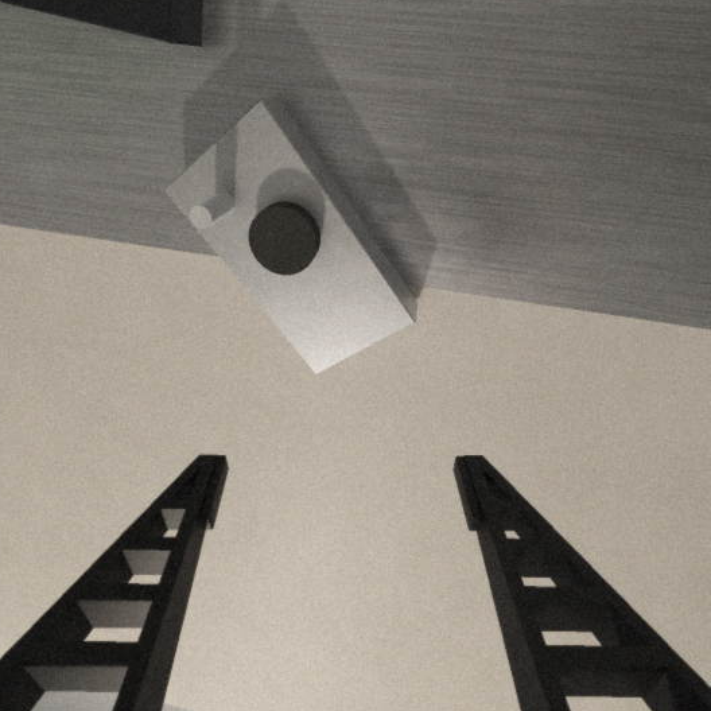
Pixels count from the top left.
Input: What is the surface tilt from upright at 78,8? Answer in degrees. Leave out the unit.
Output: 90
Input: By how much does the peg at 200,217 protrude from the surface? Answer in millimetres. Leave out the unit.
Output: 20
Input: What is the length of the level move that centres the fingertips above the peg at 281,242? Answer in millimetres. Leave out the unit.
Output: 54
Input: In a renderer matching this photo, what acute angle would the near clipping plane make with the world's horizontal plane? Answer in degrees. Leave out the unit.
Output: 33
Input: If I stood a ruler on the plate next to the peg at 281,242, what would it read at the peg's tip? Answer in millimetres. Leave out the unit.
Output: 7
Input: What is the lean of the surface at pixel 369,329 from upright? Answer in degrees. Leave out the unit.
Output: 90
